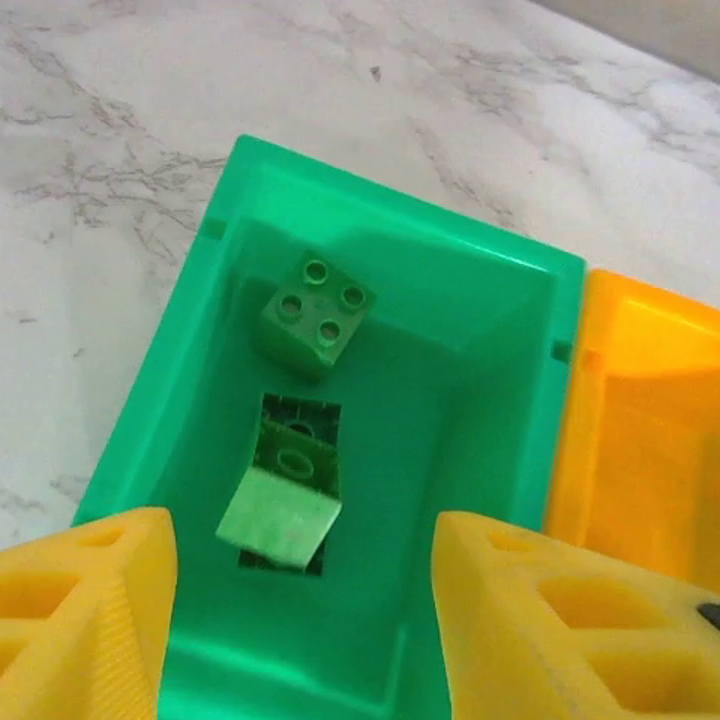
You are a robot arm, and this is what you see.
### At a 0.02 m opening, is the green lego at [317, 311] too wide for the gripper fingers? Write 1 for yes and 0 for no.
1

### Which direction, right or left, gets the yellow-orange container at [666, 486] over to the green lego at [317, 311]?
left

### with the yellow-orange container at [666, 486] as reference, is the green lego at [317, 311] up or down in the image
up

